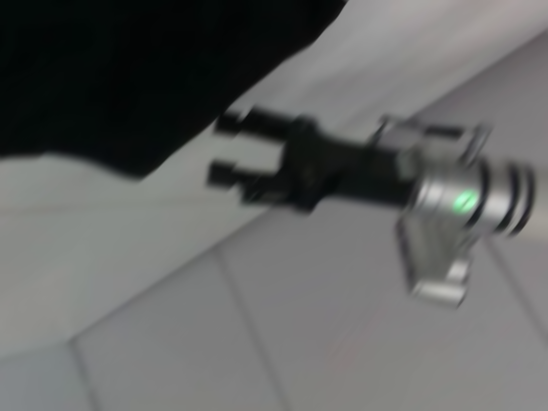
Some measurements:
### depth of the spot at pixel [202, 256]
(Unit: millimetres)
Around 1059 millimeters

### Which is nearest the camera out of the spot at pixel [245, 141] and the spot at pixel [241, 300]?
The spot at pixel [245, 141]

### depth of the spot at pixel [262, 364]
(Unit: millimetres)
Around 996 millimeters

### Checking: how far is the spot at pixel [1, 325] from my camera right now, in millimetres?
Around 892 millimeters

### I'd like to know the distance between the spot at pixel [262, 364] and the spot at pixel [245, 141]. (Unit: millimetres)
Around 486 millimeters

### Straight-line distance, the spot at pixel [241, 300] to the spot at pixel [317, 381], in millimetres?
Around 178 millimeters

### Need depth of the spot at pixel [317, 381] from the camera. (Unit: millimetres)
Around 948 millimeters

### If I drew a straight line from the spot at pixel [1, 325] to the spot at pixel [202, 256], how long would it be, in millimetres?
Around 329 millimeters

